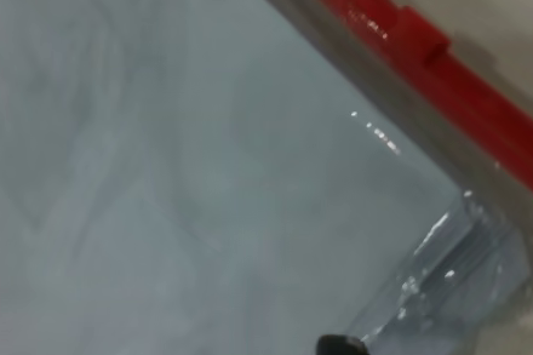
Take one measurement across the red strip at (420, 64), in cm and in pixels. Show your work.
Physical span ≈ 1.2 cm
Opposite edges: (406, 80), (445, 37)
Apparent span = √((445 − 406)² + (80 − 37)²) = 58 px
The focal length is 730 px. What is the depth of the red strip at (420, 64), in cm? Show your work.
Depth = focal length × physical span ÷ apparent span = 730 × 1.2 ÷ 58 = 15.1 cm
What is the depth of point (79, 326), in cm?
21.3
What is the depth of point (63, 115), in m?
0.22
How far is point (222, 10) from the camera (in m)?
0.19
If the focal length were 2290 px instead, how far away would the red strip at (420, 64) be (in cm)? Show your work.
Depth = focal length × physical span ÷ apparent span = 2290 × 1.2 ÷ 58 = 47.4 cm
